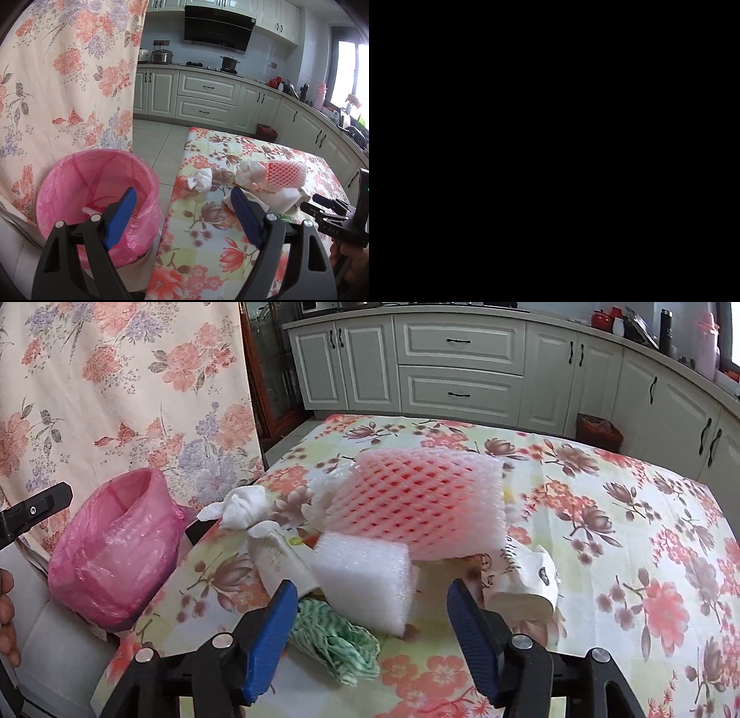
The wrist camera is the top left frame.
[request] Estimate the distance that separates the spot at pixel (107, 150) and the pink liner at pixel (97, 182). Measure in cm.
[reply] 10.3 cm
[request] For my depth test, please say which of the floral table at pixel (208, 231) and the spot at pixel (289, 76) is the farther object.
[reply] The spot at pixel (289, 76)
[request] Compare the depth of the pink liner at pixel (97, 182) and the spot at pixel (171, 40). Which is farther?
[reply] The spot at pixel (171, 40)
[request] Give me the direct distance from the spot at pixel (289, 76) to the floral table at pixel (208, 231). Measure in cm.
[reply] 234.1 cm
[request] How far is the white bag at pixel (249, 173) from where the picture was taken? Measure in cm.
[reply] 30.9 cm
